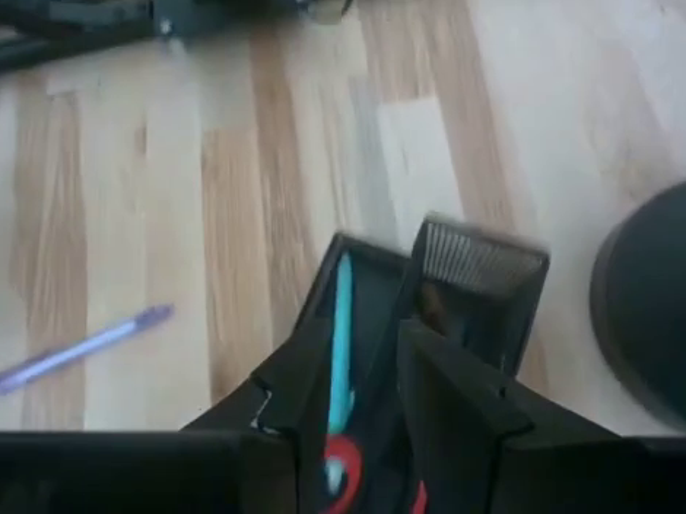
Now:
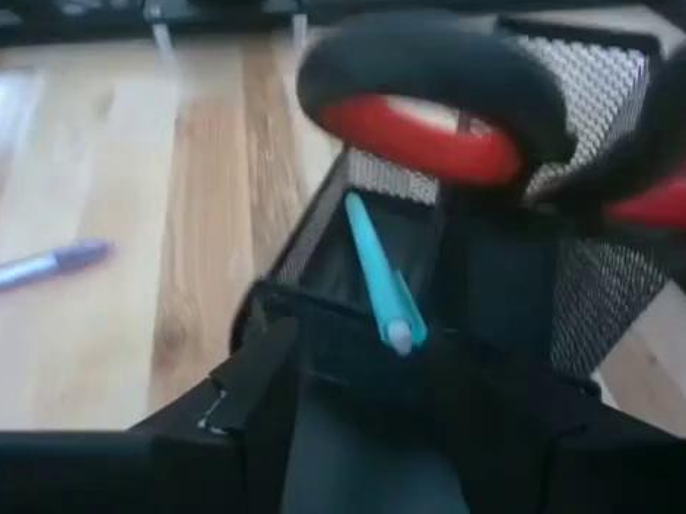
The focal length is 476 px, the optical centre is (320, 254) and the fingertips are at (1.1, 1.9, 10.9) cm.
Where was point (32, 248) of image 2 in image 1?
[119, 309]
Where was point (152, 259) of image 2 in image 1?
[201, 316]
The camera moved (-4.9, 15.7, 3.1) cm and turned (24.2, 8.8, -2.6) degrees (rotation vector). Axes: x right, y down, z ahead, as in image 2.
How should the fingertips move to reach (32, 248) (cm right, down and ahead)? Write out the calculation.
In image 1: (119, 309)
Lens distortion: small
Without the rotation = (119, 309) rotated by (-24.2, -8.8, 2.6) degrees = (-25, 540)
Shift in y = 540 - 248 = 292 px
Pixels from centre = 540 - 254 = 286 px
Depth = (focal length × move down - pixels from centre × move ahead) / shift = (476 × 15.7 - 286 × 3.1) / 292 = (7473.2 - 886.6) / 292 = 6586.6 / 292 = 22.6 cm
Right of the camera ≈ -13.9 cm
Down from the camera ≈ -0.3 cm
From the fingertips = (right, down, depth) - fingertips = (-13.9, -0.3, 22.6) - (1.1, 1.9, 10.9) = (-15.0, -2.2, 11.7) cm
Is that point where the fingertips would close? no
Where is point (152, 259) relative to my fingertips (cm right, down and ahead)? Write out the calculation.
In image 1: (201, 316)
Lens distortion: small
Without the rotation = (201, 316) rotated by (-24.2, -8.8, 2.6) degrees = (82, 550)
Shift in y = 550 - 259 = 291 px
Pixels from centre = 550 - 254 = 296 px
Depth = (focal length × move down - pixels from centre × move ahead) / shift = (476 × 15.7 - 296 × 3.1) / 291 = (7473.2 - 917.6) / 291 = 6555.6 / 291 = 22.5 cm
Right of the camera = (x - centre x) × depth / focal length = (152 - 320) × 22.5 / 476 = -7.9 cm
Down from the camera = (y - centre y) × depth / focal length = (259 - 254) × 22.5 / 476 = 0.2 cm
From the fingertips = (right, down, depth) - fingertips = (-7.9, 0.2, 22.5) - (1.1, 1.9, 10.9) = (-9.0, -1.7, 11.6) cm
Is that point where the fingertips would close? no
